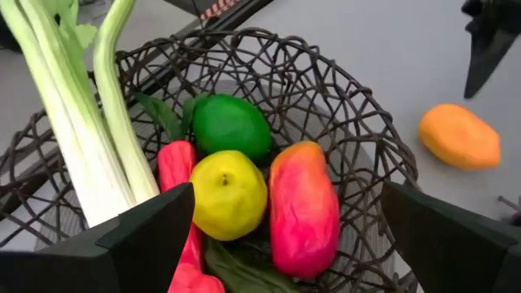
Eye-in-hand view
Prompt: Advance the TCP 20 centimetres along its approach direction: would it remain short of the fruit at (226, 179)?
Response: no

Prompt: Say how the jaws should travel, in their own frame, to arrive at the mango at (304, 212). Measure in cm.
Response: 2.2 centimetres right, 6.0 centimetres down and 7.7 centimetres forward

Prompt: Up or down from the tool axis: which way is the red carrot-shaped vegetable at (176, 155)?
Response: down

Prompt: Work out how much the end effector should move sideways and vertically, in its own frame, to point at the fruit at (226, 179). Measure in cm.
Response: 3.9 centimetres left and 4.0 centimetres down

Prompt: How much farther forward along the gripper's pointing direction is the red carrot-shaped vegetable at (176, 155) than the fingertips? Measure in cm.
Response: 13.6 centimetres

